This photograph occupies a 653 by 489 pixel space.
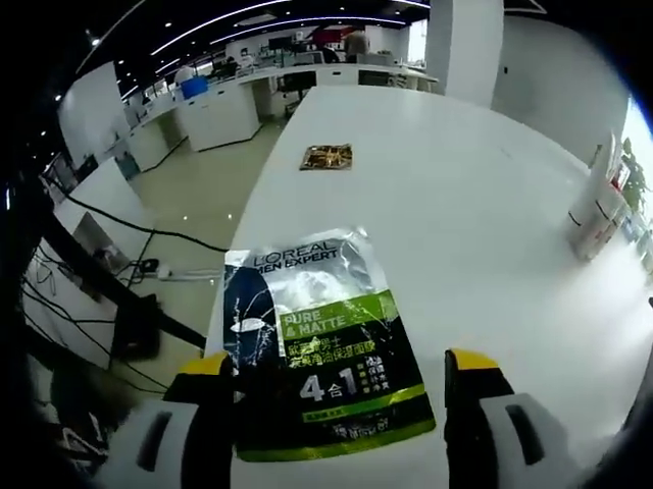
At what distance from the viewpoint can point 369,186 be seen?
214mm

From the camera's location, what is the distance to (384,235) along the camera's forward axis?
17.4 centimetres

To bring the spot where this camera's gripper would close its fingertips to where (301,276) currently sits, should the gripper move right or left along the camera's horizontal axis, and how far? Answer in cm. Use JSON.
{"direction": "left", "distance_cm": 2.2}

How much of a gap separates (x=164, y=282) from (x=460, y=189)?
4.684 feet

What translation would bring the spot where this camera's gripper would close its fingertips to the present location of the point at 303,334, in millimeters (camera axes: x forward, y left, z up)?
(1, 17, 3)

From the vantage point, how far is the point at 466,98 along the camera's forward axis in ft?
5.314

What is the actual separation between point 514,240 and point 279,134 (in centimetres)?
242.0

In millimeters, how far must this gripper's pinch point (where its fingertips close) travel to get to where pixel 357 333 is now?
16

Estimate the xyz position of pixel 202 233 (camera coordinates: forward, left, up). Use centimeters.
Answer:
(120.1, 86.6, 15.4)

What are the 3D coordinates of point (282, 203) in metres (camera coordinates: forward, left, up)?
(0.203, 0.053, 0.053)

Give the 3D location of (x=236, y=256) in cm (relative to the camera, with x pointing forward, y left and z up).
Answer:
(16.5, 8.2, 0.1)

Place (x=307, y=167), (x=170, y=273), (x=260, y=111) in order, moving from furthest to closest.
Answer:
1. (x=260, y=111)
2. (x=170, y=273)
3. (x=307, y=167)

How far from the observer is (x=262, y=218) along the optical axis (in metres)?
0.191

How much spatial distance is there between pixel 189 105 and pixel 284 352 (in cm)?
263.9

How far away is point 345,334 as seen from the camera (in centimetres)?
12.5

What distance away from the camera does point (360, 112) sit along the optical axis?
382 millimetres

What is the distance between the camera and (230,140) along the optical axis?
194.3 cm

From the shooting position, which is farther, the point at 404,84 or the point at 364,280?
the point at 404,84

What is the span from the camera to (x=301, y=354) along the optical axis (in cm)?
11.8

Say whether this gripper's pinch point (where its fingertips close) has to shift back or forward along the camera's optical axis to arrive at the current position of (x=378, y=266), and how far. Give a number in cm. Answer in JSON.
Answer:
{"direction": "forward", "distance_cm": 3.2}

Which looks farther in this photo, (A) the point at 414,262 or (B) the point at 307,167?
(B) the point at 307,167

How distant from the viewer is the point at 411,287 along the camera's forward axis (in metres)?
0.145

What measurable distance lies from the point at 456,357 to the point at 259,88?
2871 millimetres

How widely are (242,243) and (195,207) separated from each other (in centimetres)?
160.5

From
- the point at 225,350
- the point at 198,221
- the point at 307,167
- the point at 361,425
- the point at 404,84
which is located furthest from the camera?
the point at 404,84

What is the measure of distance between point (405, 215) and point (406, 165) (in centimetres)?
9.6

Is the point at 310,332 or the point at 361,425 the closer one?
the point at 361,425
